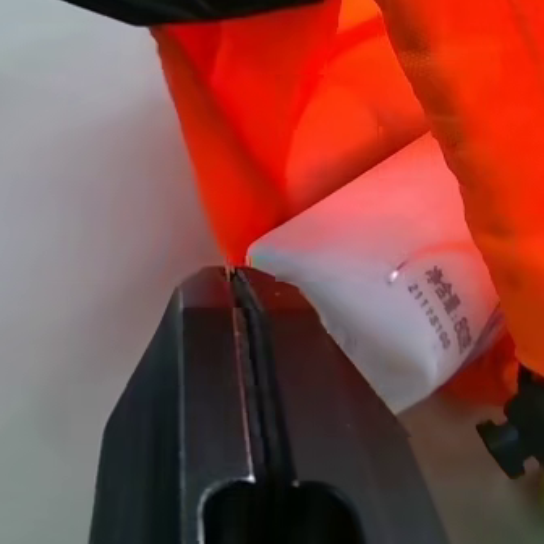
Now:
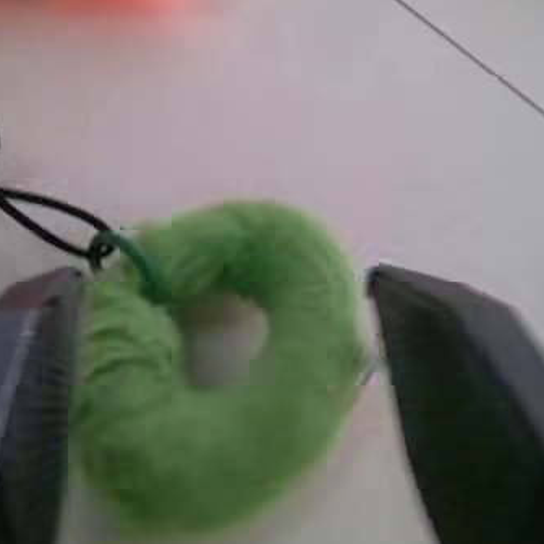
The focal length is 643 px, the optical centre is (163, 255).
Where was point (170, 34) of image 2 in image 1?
out of view
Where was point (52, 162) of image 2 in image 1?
out of view
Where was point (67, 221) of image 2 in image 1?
out of view
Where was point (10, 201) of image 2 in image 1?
out of view
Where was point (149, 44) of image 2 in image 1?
out of view
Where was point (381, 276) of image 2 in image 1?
on the gripper
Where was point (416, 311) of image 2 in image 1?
on the gripper
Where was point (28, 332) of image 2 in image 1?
on the gripper
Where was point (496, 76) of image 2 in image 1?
out of view
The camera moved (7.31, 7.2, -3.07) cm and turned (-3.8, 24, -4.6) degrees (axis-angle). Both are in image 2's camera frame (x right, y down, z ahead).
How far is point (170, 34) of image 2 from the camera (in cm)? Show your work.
In image 1: out of view, so can't triangulate
Depth by eye ≈ 22.1 cm
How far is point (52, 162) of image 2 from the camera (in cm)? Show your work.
In image 1: out of view, so can't triangulate
Depth by eye ≈ 16.8 cm
